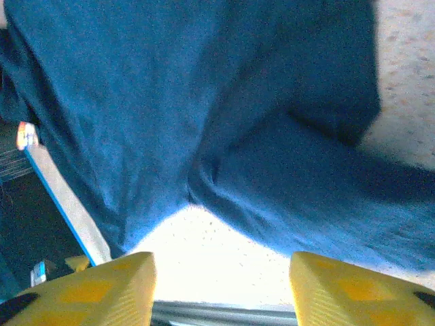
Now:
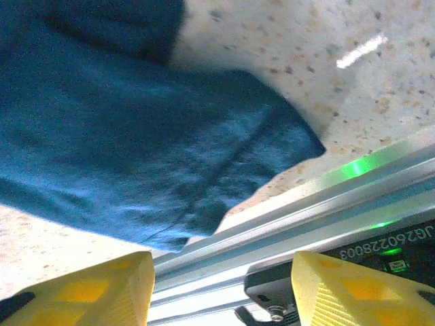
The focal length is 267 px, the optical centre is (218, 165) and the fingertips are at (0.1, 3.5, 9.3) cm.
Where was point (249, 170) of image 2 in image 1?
[416, 247]
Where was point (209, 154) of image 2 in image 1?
[370, 224]
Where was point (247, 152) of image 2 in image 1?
[414, 231]
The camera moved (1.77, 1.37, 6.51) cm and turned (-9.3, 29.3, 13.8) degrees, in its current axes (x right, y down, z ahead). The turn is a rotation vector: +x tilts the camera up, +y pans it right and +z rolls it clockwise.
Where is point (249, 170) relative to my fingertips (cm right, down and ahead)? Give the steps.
Match in image 1: (416, 247)
Lens distortion: small
With the camera's turn undone = (416, 247) rotated by (9.3, -29.3, -13.8) degrees = (256, 166)
Parallax in x = 256 - 249 = 7 px, too small to triangulate
Estimated depth ≈ 12.4 cm
Right of the camera = (x - centre x) * depth / focal length = (249 - 218) * 12.4 / 267 = 1.4 cm
Down from the camera = (y - centre y) * depth / focal length = (170 - 165) * 12.4 / 267 = 0.2 cm
Offset = (right, down, depth) - fingertips = (1.4, 0.2, 12.4) - (0.1, 3.5, 9.3) = (1.3, -3.3, 3.1) cm
Between the fingers? no
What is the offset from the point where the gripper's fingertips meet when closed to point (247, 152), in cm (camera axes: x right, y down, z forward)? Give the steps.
Match in image 1: (414, 231)
Lens distortion: small
With the camera's turn undone = (414, 231) rotated by (9.3, -29.3, -13.8) degrees = (253, 154)
Parallax in x = 253 - 247 = 6 px, too small to triangulate
Estimated depth ≈ 11.8 cm
Right of the camera = (x - centre x) * depth / focal length = (247 - 218) * 11.8 / 267 = 1.3 cm
Down from the camera = (y - centre y) * depth / focal length = (152 - 165) * 11.8 / 267 = -0.6 cm
Offset = (right, down, depth) - fingertips = (1.3, -0.6, 11.8) - (0.1, 3.5, 9.3) = (1.2, -4.1, 2.5) cm
Between the fingers? no
